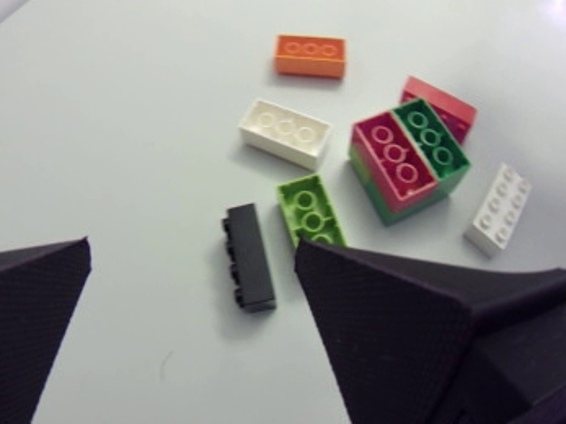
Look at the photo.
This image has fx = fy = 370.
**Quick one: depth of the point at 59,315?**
8.6 centimetres

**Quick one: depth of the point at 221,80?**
31.6 centimetres

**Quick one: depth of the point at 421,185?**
23.3 centimetres

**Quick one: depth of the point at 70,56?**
34.5 centimetres

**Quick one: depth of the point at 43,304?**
7.6 centimetres

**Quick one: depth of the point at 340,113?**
29.7 centimetres

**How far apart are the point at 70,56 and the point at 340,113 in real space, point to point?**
30.7 centimetres

